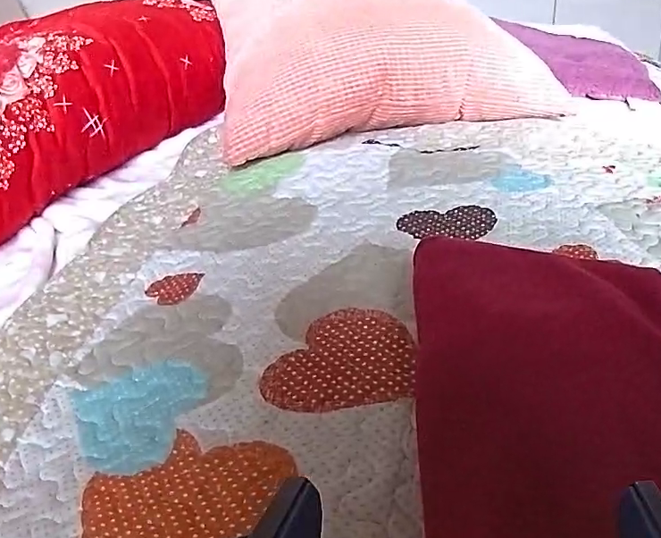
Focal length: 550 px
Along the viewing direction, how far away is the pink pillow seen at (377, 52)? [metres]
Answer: Roughly 0.563 metres.
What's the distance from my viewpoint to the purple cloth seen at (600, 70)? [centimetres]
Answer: Around 76.2 centimetres.
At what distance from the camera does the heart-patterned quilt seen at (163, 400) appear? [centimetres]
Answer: The depth is 30.5 centimetres.
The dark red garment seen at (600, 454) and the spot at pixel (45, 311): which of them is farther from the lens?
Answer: Farther: the spot at pixel (45, 311)
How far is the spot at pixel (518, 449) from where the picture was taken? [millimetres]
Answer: It's 173 millimetres away.
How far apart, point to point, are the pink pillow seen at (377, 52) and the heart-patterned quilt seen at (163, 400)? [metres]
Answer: Just about 0.423 metres.
